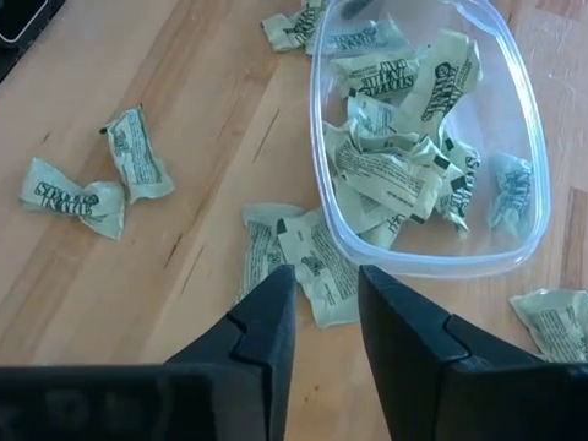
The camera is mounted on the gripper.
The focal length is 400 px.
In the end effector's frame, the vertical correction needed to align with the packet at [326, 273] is 3.4 cm down.
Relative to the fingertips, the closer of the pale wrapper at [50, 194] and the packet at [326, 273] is the packet.
